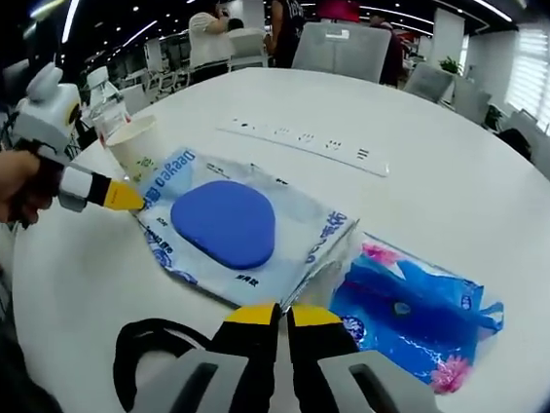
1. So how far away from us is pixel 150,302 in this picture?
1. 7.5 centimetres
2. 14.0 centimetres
2.
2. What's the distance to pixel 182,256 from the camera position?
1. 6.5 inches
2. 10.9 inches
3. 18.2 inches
1.
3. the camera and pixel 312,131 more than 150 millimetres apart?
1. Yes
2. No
1.
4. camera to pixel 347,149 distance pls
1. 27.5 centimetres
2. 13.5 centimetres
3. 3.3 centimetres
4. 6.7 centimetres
1.
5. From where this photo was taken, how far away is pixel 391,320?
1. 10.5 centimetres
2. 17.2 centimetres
1.
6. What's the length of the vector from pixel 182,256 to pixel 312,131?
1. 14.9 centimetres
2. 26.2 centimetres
2.
